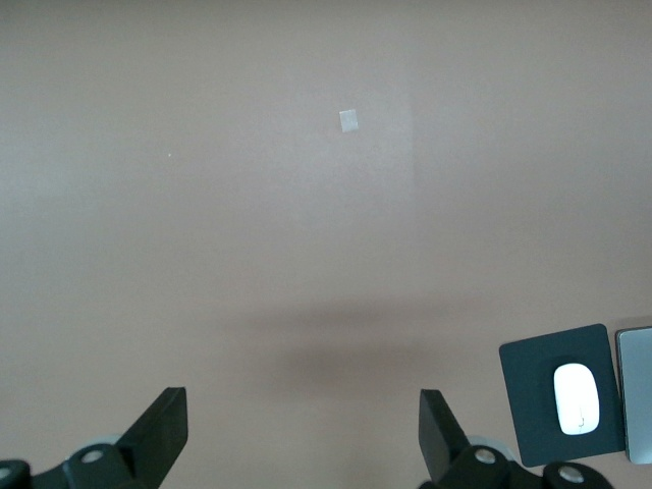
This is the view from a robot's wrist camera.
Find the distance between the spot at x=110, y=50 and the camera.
0.593 m.

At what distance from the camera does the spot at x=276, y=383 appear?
0.634 m.

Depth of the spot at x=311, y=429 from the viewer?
0.639 m.

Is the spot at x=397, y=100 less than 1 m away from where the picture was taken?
Yes.

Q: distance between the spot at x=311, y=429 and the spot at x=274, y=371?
0.113 m.

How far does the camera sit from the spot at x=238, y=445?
0.650 m.

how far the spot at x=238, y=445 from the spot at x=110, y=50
0.655 m.

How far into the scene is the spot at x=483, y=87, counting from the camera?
0.567 m.

